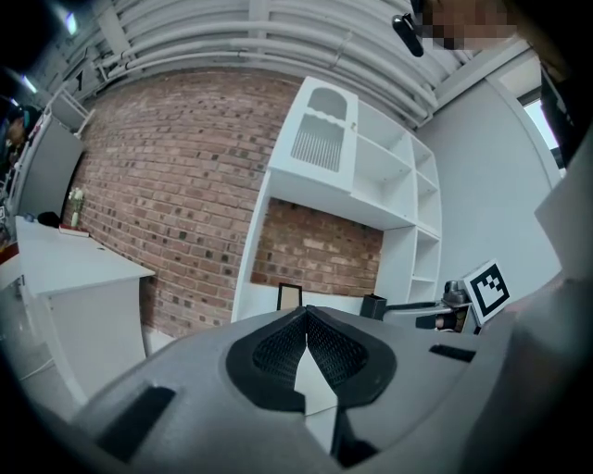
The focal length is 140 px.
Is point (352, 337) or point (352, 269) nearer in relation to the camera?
point (352, 337)

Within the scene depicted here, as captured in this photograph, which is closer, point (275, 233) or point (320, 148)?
point (320, 148)

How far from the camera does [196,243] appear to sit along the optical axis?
0.612 metres

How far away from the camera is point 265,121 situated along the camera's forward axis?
0.738 metres

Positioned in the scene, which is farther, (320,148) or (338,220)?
(338,220)

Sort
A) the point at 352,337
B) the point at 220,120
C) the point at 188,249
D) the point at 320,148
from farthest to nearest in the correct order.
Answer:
the point at 220,120
the point at 188,249
the point at 320,148
the point at 352,337

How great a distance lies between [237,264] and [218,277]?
121 mm

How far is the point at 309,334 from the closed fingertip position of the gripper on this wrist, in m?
0.027

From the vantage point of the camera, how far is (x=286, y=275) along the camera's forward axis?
0.699 m

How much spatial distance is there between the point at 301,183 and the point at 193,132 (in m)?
0.833

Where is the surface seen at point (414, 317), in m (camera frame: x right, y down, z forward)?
(0.154, 0.109, 0.142)

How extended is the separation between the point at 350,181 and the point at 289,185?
0.726 ft

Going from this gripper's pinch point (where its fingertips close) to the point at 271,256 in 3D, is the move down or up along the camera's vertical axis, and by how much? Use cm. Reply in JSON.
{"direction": "down", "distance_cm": 5.0}

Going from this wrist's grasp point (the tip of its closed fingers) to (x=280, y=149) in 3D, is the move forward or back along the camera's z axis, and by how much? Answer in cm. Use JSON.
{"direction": "forward", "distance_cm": 30.5}

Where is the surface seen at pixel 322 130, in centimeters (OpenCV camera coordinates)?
(8.7, -40.8, 46.4)

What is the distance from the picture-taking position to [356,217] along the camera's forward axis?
676mm

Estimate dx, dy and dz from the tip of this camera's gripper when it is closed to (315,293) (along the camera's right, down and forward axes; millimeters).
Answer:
(67, 230, 546)

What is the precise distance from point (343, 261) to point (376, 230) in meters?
0.320

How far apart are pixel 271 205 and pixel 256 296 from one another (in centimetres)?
44.8

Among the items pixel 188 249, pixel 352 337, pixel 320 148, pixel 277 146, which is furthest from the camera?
pixel 188 249

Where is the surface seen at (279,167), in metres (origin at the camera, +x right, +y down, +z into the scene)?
(-0.065, -0.216, 0.408)

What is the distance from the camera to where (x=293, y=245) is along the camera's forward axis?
0.719 metres

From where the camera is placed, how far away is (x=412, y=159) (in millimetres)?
605

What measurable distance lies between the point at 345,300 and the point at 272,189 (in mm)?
653

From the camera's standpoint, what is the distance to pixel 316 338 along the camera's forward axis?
0.286ft

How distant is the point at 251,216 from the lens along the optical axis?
0.686 meters

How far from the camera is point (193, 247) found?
606mm
